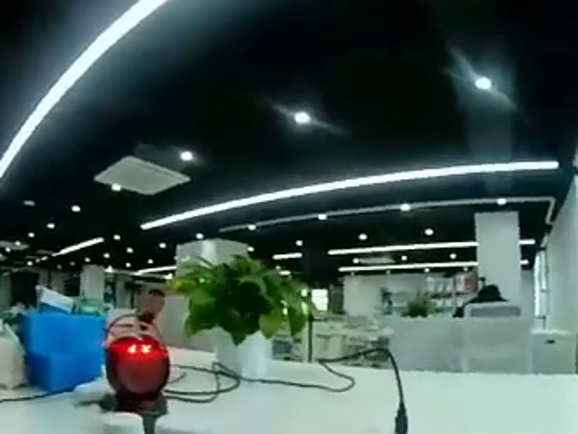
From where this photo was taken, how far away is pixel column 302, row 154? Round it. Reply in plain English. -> Seen from the camera, pixel column 302, row 154 lies at a depth of 404 centimetres.
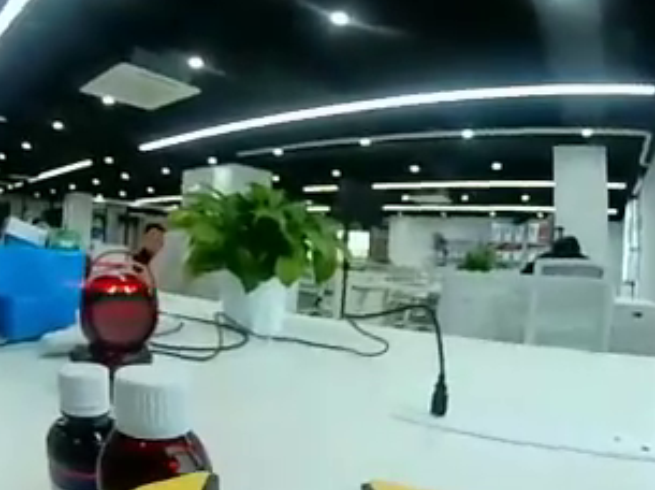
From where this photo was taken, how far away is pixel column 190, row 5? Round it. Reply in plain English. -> Seen from the camera, pixel column 190, row 5 lies at a depth of 300 centimetres.
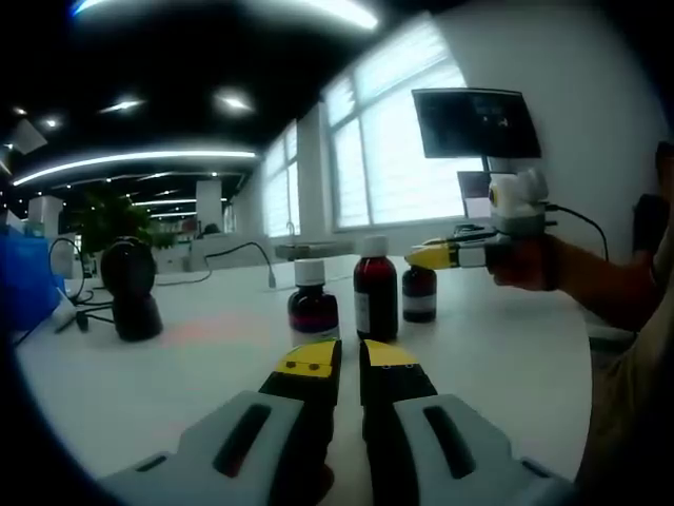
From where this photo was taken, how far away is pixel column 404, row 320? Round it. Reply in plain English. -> Seen from the camera, pixel column 404, row 320 lies at a depth of 28 centimetres.
